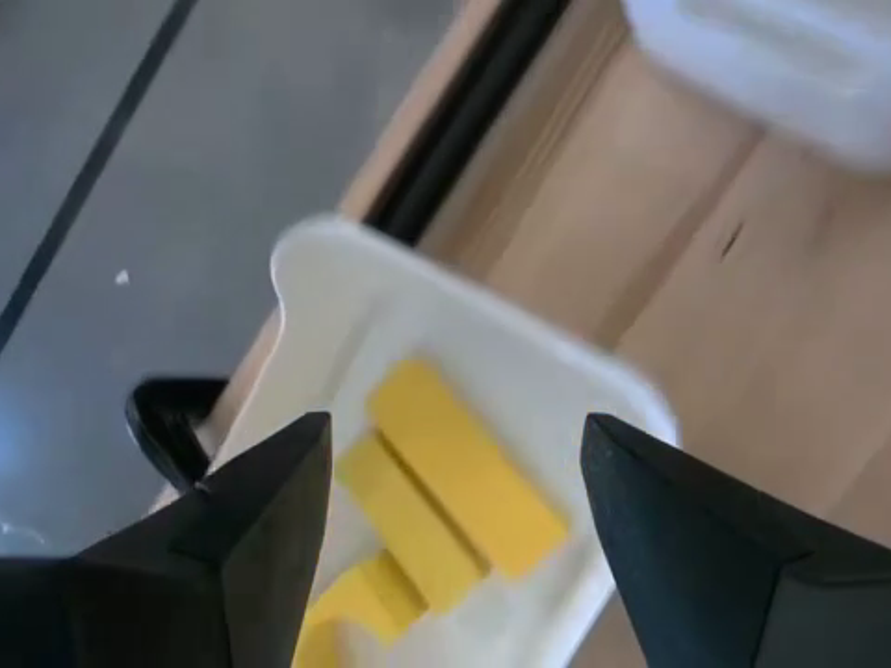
- How close are the fingertips to the yellow block at (439, 436), distance-wise?
- Something like 13.1 centimeters.
